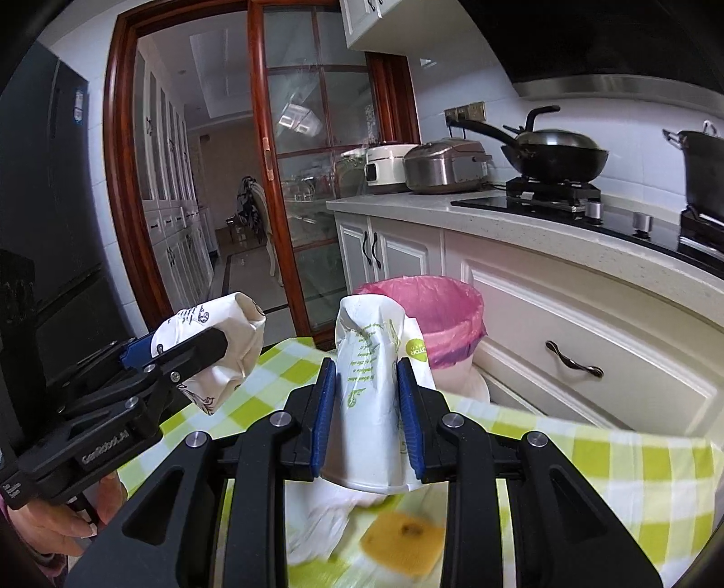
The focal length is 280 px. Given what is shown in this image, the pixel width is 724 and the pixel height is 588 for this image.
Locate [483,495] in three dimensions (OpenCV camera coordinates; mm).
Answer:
(26, 43, 46)

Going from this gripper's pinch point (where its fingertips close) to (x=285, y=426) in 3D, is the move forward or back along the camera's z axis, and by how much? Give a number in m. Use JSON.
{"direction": "back", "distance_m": 0.056}

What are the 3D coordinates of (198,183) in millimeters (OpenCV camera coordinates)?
(-2973, -2073, 4067)

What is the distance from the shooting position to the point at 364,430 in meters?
0.10

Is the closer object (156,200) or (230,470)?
(230,470)

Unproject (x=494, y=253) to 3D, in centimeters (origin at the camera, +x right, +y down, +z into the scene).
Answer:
(25.1, -8.7, 49.0)

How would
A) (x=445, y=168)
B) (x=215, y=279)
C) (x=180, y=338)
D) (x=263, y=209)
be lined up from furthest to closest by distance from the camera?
(x=215, y=279) > (x=263, y=209) > (x=445, y=168) > (x=180, y=338)

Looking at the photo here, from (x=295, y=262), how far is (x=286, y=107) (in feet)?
2.71

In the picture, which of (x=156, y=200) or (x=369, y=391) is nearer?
(x=369, y=391)

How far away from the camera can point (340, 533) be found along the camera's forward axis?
0.596 ft

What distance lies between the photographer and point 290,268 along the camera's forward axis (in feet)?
4.55

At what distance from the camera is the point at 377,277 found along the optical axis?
3.394ft

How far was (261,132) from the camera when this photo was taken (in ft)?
3.57

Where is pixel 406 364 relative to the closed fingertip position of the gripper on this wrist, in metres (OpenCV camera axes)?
(0.016, -0.010, -0.019)

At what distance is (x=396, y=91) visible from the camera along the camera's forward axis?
4.130 feet

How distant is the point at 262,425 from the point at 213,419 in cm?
37.8

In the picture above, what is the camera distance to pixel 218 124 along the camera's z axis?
12.242ft

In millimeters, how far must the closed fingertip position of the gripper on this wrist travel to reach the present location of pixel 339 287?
1500

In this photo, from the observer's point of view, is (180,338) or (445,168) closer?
(180,338)

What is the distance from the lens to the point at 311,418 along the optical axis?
8.0 centimetres

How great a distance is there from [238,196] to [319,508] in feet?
8.89

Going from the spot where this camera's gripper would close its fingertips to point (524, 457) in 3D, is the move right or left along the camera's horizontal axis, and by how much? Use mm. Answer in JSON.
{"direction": "right", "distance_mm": 42}

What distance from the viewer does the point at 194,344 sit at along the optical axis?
125mm

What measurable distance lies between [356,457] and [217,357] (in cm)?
9.2

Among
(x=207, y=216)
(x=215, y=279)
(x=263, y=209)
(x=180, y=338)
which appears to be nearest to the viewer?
(x=180, y=338)

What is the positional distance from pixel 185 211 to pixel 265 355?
250.3 centimetres

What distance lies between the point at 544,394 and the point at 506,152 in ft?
1.86
